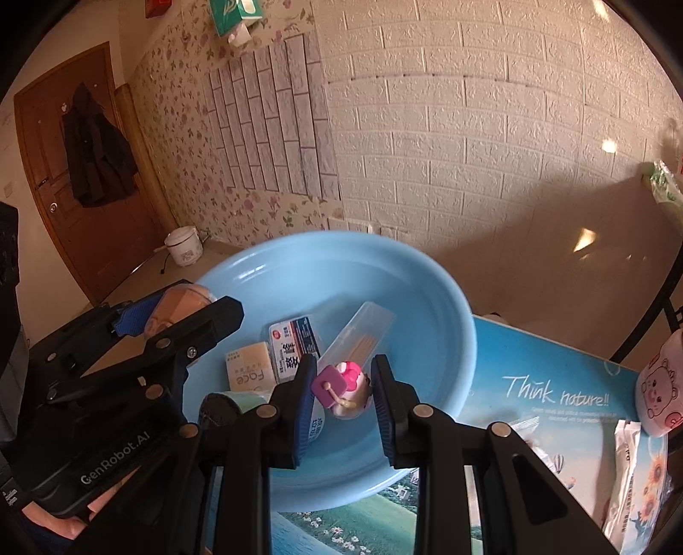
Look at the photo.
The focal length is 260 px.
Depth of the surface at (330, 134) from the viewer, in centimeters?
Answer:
69.1 cm
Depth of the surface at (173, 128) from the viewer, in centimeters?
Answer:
103.5 cm
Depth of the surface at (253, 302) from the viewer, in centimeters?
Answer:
27.6 cm
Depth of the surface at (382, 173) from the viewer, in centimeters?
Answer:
70.0 cm
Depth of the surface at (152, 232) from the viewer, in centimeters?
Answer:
170.2 cm
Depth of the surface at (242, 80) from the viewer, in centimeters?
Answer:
66.7 cm
